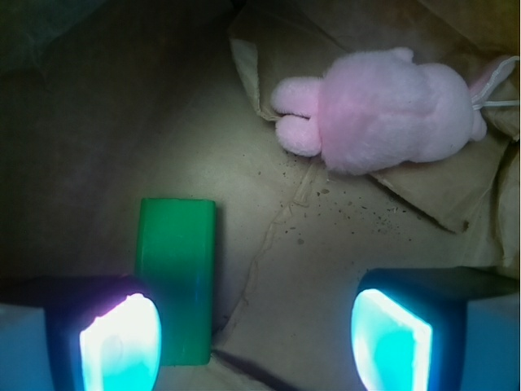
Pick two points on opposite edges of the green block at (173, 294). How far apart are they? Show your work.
Physical size ≈ 6.4 cm
Edges: (171, 364), (177, 199)
Size in the image = sqrt((177 - 171)^2 + (364 - 199)^2) = 165 px
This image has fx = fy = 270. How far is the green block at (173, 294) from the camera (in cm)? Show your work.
Distance from the camera = focal length * physical size / size in the image = 270 * 6.4 / 165 = 10.5 cm
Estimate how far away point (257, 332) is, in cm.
12.1
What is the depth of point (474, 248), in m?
0.120
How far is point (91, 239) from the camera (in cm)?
12.8
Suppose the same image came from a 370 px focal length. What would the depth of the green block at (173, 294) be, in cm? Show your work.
Distance from the camera = focal length * physical size / size in the image = 370 * 6.4 / 165 = 14.4 cm
